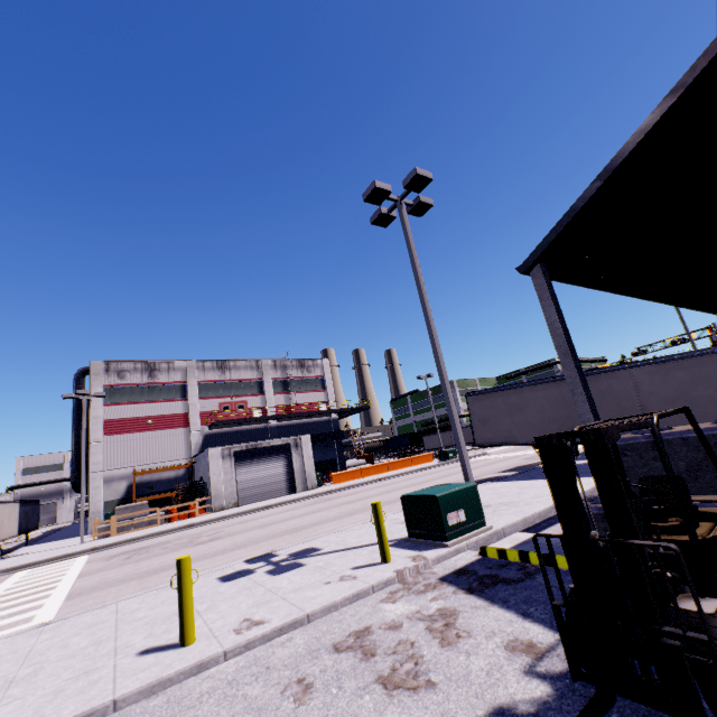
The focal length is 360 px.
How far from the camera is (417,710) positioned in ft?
10.9

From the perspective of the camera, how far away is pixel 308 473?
32312mm

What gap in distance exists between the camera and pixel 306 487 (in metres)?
32.0

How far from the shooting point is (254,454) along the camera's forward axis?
3088 centimetres

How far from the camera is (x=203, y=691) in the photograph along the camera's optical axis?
14.1ft

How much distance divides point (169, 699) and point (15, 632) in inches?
234

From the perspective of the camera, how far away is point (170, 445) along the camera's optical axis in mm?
34500

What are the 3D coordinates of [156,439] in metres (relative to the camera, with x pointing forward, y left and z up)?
(34.00, 19.18, -7.70)

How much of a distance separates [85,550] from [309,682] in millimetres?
22386

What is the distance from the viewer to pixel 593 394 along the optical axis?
46.2 feet

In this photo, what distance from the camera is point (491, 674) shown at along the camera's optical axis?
363cm

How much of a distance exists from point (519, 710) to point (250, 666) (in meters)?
3.35

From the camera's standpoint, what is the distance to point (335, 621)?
550cm

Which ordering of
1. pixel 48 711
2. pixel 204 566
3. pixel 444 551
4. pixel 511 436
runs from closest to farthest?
pixel 48 711, pixel 444 551, pixel 204 566, pixel 511 436

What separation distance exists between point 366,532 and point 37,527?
1652 inches

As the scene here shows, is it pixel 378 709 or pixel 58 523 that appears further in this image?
pixel 58 523

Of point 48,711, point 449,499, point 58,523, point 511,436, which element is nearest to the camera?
point 48,711

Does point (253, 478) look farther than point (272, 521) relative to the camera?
Yes

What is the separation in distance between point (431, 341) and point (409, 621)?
6814 millimetres

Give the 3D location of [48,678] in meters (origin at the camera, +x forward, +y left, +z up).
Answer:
(5.08, 4.39, -4.53)

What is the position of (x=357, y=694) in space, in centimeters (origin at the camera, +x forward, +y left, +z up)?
(372, 1, -349)

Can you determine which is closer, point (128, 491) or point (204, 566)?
point (204, 566)

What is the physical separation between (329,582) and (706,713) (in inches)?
215
